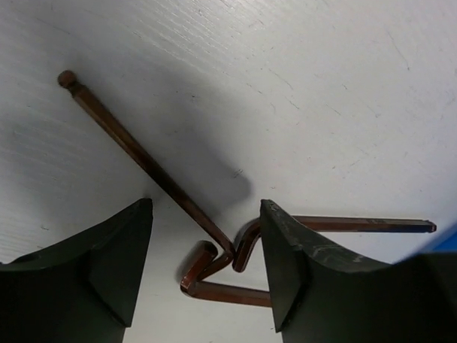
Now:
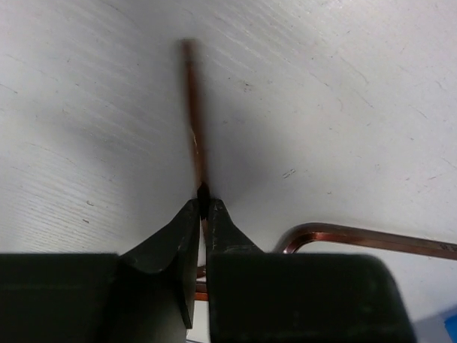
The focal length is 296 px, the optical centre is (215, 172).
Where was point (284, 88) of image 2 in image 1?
[225, 97]
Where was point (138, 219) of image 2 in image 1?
hidden
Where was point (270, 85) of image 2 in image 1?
[214, 95]
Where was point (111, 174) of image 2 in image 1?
[67, 194]
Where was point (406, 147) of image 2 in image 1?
[329, 140]
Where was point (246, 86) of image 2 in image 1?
[193, 97]
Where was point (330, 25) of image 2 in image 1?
[257, 43]
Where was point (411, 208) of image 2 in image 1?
[340, 192]
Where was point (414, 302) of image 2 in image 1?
hidden
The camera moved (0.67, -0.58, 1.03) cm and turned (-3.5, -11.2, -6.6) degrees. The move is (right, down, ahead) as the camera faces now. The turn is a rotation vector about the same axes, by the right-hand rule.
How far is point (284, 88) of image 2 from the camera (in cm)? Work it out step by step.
In image 1: (225, 97)
Lens distortion: small
Without the rotation = (225, 97) rotated by (3.5, 11.2, 6.6) degrees = (295, 80)
Shift in x = 295 − 284 = 11 px
Pixels from centre = 295 − 215 = 80 px
Depth = (focal length × move right − pixels from centre × move ahead) / shift = (296 × 0.67 − 80 × 1.03) / 11 = (198.32 − 82.4) / 11 = 115.92 / 11 = 10.5 cm
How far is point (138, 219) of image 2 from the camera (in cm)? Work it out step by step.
In image 1: hidden, so can't triangulate
Depth by eye ≈ 15.0 cm
